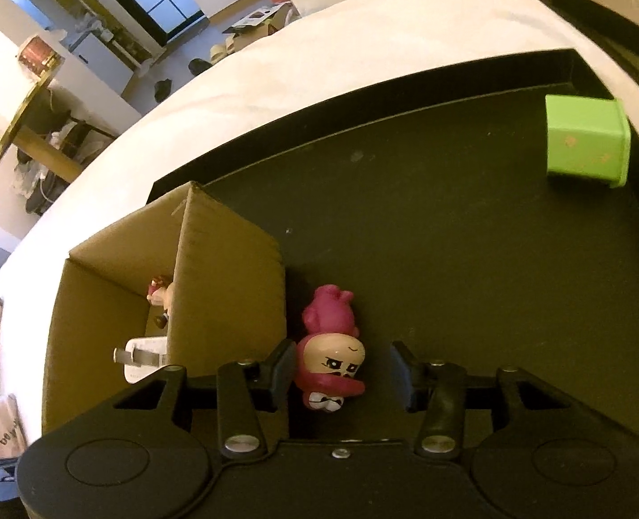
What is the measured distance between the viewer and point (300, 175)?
0.792 feet

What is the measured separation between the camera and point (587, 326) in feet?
0.39

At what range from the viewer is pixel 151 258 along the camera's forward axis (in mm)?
192

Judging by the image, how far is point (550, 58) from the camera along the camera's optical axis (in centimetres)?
15.6

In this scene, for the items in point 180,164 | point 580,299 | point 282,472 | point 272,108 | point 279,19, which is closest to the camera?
point 282,472

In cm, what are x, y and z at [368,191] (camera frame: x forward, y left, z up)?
(20.8, -3.1, 4.3)

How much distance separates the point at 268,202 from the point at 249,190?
0.03m

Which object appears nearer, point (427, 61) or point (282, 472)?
point (282, 472)

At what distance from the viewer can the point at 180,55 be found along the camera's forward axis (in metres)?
1.85

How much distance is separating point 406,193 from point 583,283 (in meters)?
0.12

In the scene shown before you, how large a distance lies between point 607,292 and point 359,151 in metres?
0.18

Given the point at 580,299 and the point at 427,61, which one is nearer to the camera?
the point at 580,299

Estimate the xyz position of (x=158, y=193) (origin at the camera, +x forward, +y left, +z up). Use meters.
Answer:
(0.300, 0.160, 0.066)

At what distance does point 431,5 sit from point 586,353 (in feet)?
1.13

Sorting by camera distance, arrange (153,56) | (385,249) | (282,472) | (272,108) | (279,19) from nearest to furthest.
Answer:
(282,472) < (385,249) < (272,108) < (279,19) < (153,56)

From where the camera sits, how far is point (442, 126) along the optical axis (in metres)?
0.20

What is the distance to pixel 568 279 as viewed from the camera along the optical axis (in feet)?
0.43

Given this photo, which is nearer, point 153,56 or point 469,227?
point 469,227

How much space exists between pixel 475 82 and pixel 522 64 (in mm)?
38

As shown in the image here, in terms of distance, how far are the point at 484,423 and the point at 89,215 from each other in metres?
0.56

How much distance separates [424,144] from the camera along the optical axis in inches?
7.94

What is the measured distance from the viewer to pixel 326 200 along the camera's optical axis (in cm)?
22.1

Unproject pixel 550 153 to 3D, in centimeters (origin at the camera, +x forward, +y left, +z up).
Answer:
(13.2, -11.4, 5.4)
